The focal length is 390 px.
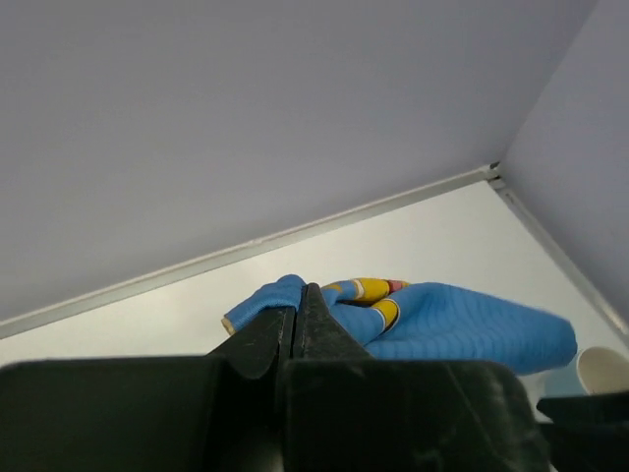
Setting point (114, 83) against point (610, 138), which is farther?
point (610, 138)

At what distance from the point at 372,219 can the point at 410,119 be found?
20.9 cm

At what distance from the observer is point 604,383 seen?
1.642 ft

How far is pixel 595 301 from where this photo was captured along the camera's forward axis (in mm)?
663

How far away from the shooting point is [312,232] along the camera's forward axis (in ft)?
2.355

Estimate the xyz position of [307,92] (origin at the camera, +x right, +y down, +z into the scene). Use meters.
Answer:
(-0.013, -0.186, 0.480)

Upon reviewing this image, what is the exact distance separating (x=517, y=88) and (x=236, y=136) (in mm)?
466

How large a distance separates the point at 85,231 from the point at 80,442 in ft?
1.937

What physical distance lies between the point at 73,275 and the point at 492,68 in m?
0.719

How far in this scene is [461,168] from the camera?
77.1cm

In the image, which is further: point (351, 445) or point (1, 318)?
point (1, 318)

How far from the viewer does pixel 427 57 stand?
504 mm

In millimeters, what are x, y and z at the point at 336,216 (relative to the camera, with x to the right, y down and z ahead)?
(37, -47, 735)

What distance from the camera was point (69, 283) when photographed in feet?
2.014

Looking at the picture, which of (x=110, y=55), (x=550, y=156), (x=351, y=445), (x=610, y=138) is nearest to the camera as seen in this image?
(x=351, y=445)

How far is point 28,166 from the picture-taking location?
421mm

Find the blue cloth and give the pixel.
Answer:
[461,329]

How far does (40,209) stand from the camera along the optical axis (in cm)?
47.5
